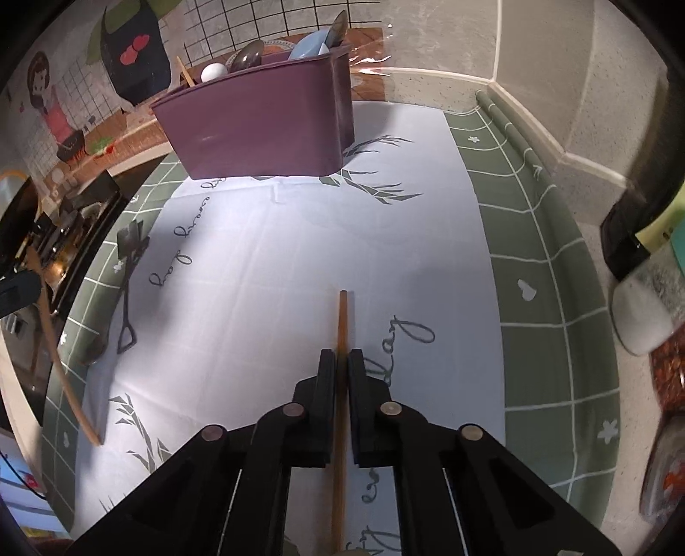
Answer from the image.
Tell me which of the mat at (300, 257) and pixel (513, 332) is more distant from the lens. The mat at (300, 257)
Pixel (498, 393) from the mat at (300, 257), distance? About 14.1 centimetres
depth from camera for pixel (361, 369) About 10.3 centimetres
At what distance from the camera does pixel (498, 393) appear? About 11.0 centimetres
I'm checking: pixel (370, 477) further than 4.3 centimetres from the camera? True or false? True
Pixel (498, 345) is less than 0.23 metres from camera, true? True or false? True
